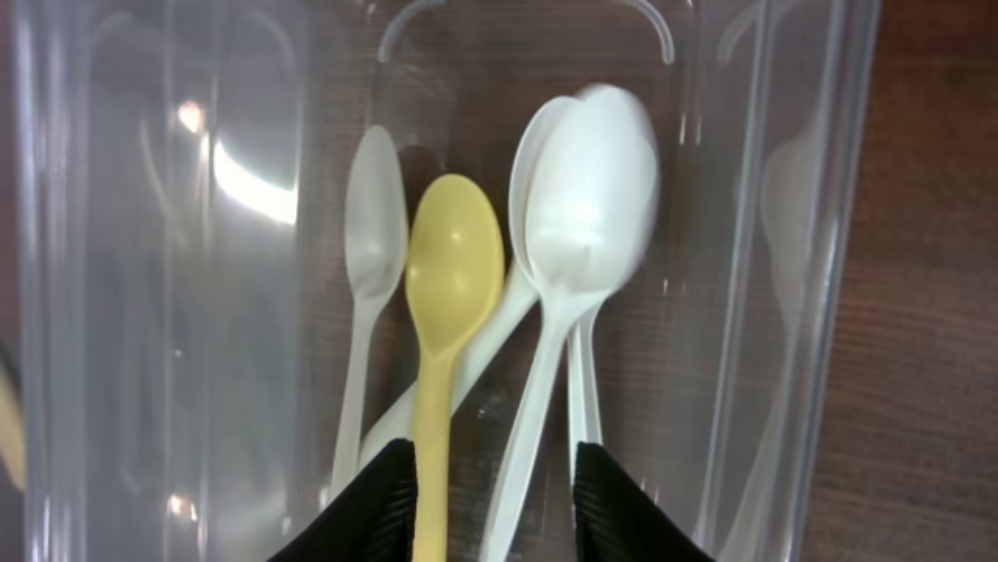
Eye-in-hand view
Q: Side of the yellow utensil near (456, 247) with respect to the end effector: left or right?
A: left
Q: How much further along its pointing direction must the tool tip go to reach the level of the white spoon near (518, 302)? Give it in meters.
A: 0.071
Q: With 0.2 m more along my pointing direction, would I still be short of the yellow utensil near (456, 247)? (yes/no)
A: no
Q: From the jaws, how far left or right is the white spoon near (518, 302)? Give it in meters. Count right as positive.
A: 0.007
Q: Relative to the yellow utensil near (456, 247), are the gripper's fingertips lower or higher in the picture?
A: lower
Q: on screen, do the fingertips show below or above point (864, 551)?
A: above
